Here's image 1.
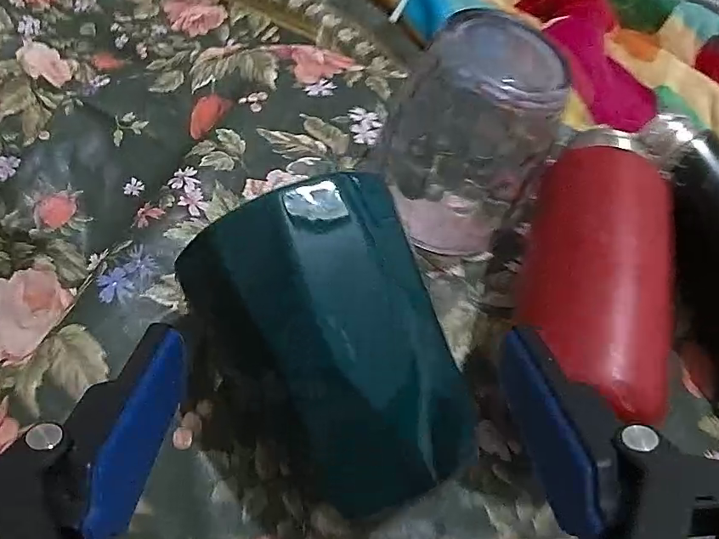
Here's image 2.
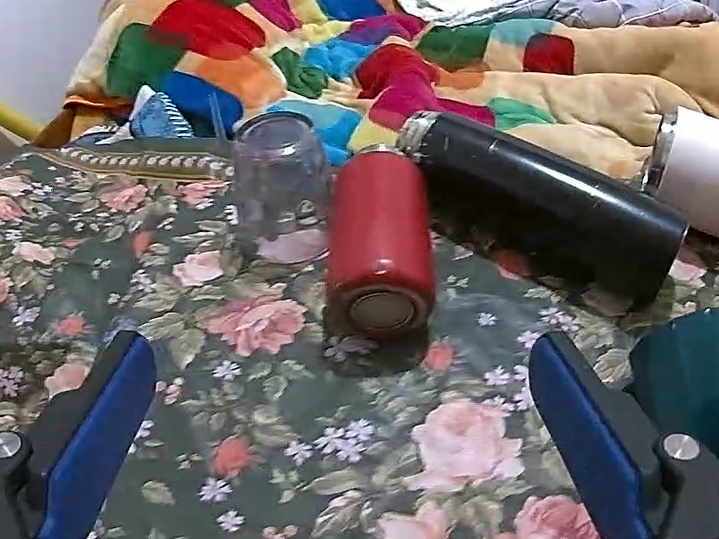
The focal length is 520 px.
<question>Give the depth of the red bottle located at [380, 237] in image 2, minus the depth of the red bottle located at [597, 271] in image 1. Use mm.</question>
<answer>125</answer>
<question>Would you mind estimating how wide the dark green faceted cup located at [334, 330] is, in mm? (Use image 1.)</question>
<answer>53</answer>
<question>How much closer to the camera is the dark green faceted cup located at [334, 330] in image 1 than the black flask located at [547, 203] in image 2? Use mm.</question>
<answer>183</answer>
